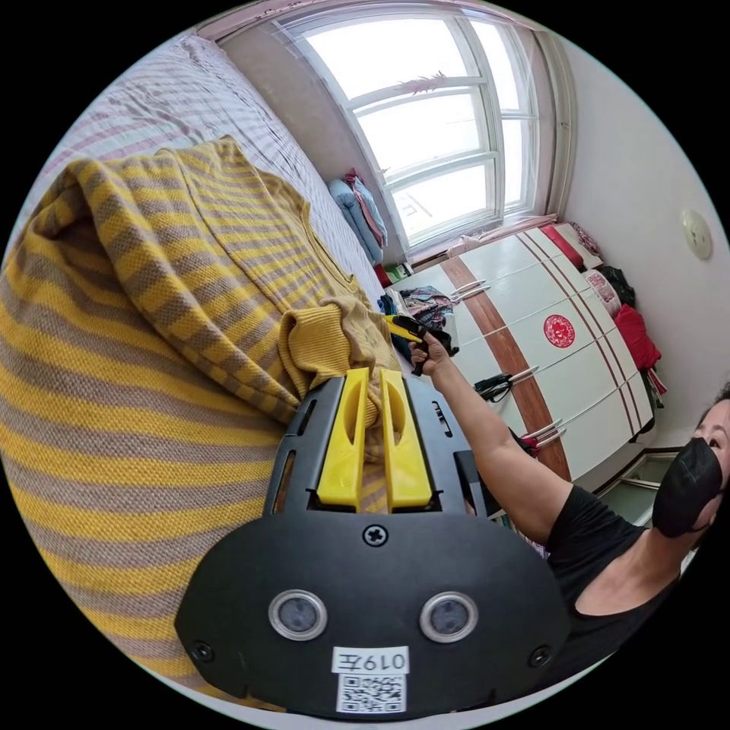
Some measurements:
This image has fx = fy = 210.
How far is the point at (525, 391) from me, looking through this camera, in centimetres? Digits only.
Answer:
151.8
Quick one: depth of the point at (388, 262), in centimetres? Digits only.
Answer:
237.2
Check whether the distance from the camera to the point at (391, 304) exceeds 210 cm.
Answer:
No.
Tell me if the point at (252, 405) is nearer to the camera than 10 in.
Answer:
Yes.
